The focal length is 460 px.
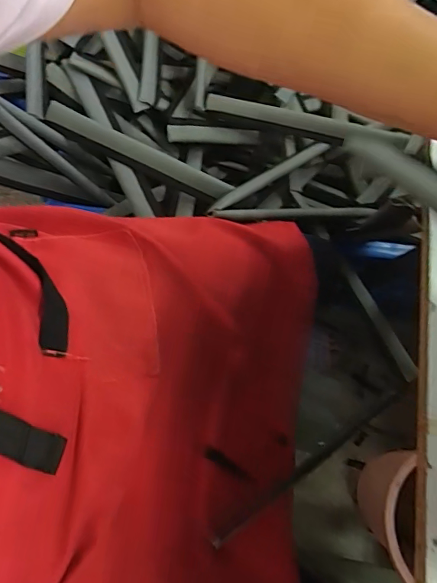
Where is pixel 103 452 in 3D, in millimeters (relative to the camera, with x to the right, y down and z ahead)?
(-90, 123, 366)

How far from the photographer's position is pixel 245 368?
19.62 inches

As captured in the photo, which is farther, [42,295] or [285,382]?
[285,382]

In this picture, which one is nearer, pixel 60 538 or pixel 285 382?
pixel 60 538

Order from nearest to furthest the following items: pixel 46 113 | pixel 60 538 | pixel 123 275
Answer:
pixel 60 538
pixel 123 275
pixel 46 113

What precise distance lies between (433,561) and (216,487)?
23.2 cm

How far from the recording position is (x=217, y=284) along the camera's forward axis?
0.468 meters

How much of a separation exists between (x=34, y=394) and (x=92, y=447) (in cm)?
6.6

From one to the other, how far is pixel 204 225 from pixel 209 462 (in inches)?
9.54

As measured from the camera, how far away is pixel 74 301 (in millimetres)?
406

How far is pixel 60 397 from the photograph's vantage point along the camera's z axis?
13.44 inches

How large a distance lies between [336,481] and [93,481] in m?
0.688

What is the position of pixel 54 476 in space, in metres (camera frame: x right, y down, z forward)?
(-0.113, 0.126, 0.324)

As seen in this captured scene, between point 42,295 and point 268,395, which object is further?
point 268,395

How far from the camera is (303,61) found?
8.92 inches

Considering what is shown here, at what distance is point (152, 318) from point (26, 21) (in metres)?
0.284

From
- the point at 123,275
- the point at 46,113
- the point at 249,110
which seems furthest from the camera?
the point at 249,110

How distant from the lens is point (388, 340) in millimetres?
578

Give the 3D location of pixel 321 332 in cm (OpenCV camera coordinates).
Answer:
(21.1, 8.0, 97.6)

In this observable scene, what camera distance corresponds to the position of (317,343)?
0.979 m

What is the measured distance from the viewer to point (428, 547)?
11.66 inches

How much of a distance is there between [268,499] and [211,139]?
447 millimetres

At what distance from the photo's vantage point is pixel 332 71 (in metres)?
0.222
